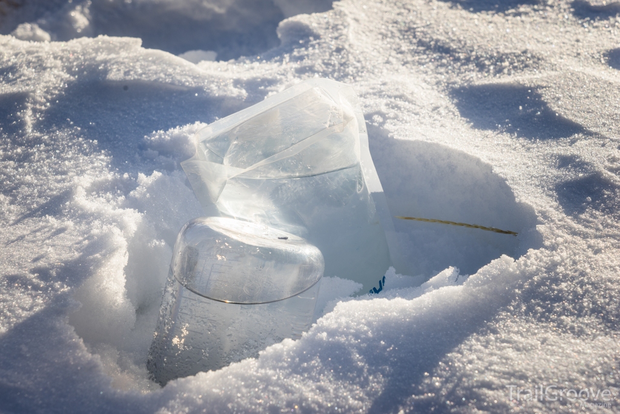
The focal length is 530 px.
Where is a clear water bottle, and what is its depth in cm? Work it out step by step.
Location: (232, 295)
Edges: (147, 362), (303, 239)
Size in the image = √((303 - 147)² + (362 - 239)²) = 199 px
Real size ≈ 11.5 cm
Depth = focal length × real size / size in the image = 530 × 11.5 / 199 = 30.6 cm
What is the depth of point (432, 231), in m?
0.414
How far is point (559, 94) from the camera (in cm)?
44.6
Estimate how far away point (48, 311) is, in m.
0.296
